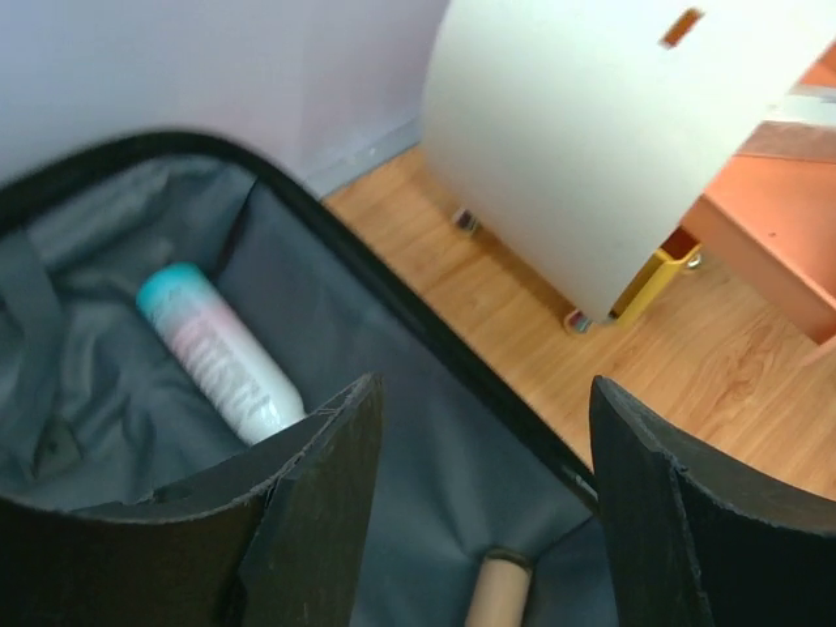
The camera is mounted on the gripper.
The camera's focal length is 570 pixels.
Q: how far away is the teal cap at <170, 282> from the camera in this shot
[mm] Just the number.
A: 360
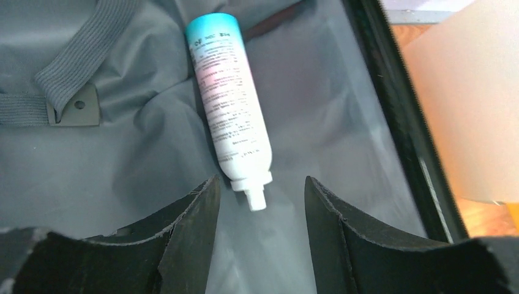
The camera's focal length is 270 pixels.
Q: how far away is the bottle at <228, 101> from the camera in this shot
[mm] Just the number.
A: 199
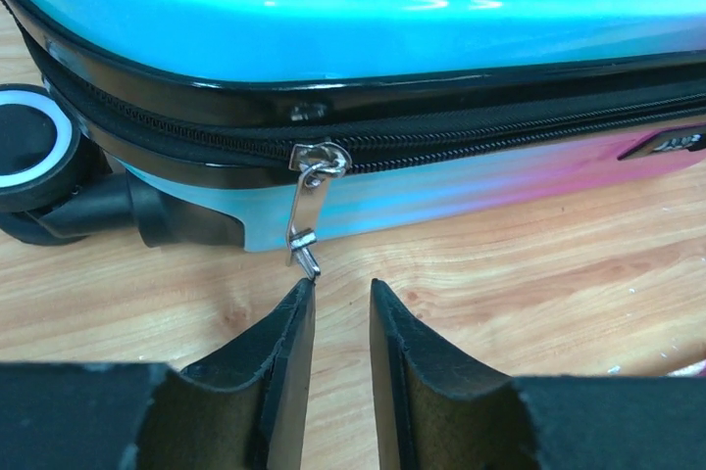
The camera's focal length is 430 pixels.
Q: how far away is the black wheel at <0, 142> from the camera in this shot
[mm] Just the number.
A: 164
